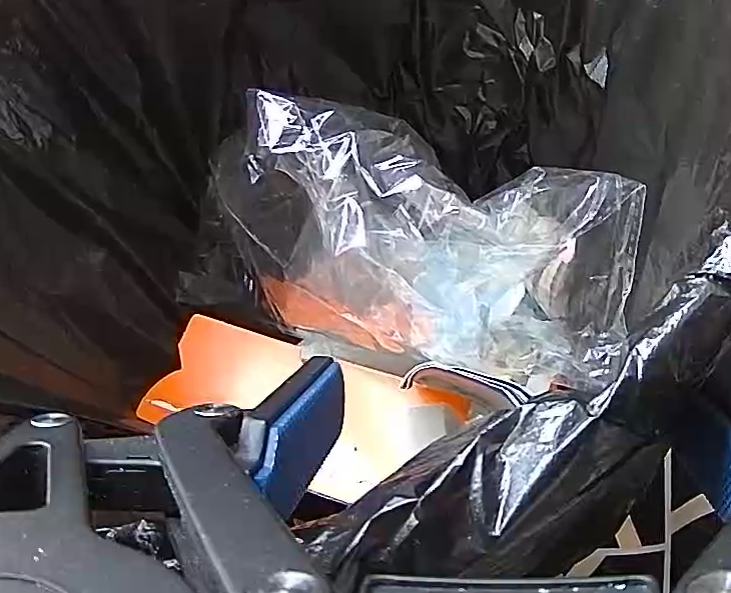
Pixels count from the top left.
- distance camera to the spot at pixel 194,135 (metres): 0.303
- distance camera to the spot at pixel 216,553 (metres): 0.073
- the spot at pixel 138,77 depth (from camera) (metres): 0.279
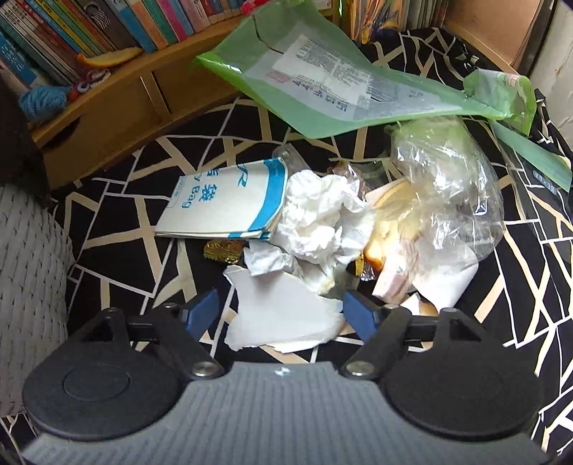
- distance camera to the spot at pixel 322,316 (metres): 0.153
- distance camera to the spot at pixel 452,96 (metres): 0.252
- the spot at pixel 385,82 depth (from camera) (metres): 0.258
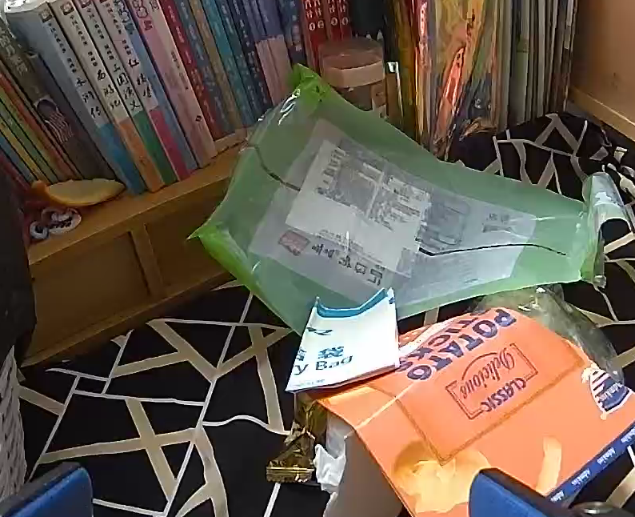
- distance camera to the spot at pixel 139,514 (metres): 0.309
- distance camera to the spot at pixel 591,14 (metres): 0.495
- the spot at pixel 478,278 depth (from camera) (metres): 0.375
